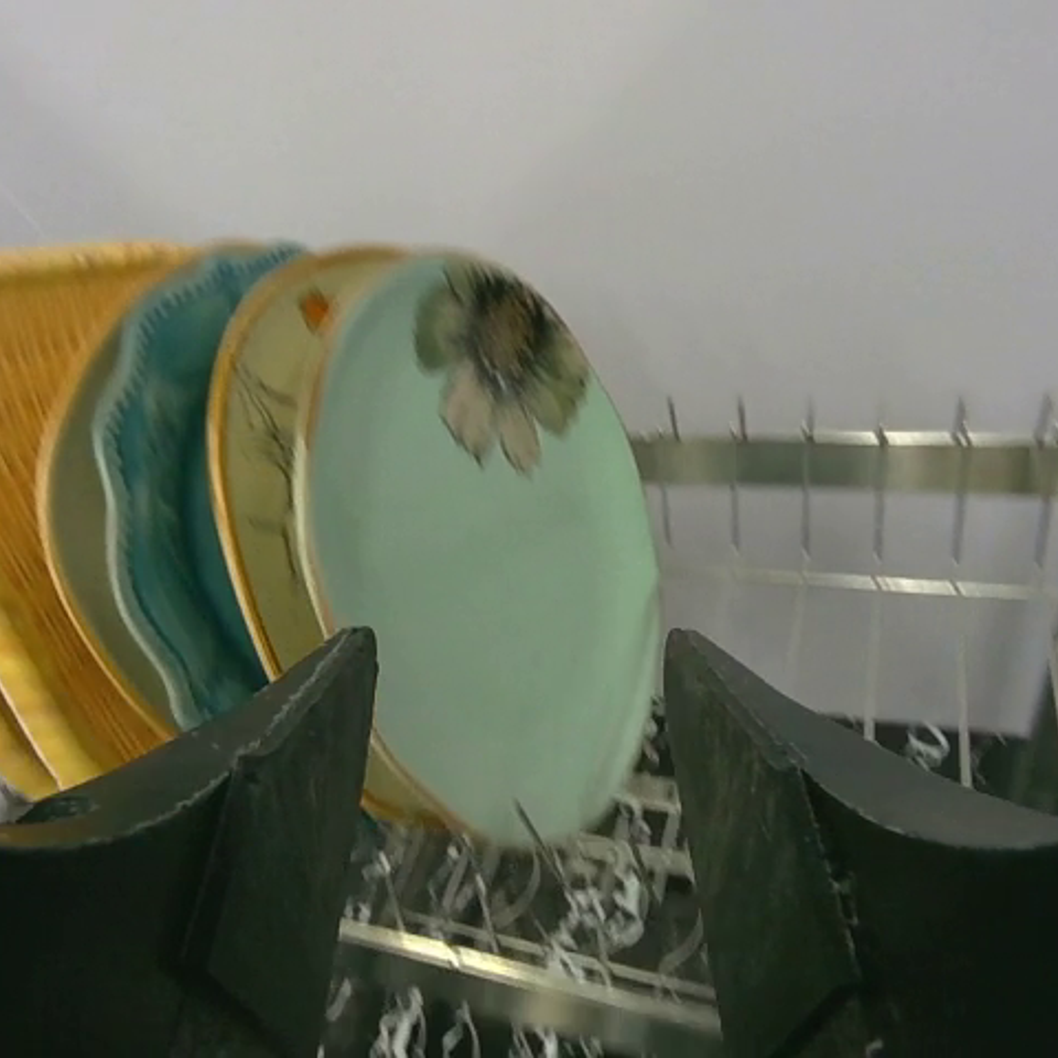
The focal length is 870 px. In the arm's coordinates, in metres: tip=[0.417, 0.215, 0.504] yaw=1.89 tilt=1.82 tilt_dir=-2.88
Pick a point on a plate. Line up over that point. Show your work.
Plate: at (470, 501)
Where the gripper would land: (620, 982)
Offset right in the picture ~ -0.027 m
Offset up in the picture ~ 0.128 m
Picture right, in the arm's axes = (cos(yaw), sin(yaw)) = (cos(1.89), sin(1.89)) = (-0.314, 0.949)
Picture up, in the arm's axes = (-sin(yaw), cos(yaw)) = (-0.949, -0.314)
Move = offset right * picture right + offset up * picture up = -0.027 * (-0.314, 0.949) + 0.128 * (-0.949, -0.314) = (-0.113, -0.066) m
Goal = tip + move = (0.417, 0.215) + (-0.113, -0.066) = (0.304, 0.149) m
Length of the move = sqrt((-0.113)**2 + (-0.066)**2) = 0.131 m
Already lined up (within 0.02 m)? 0.131 >= 0.02, so no
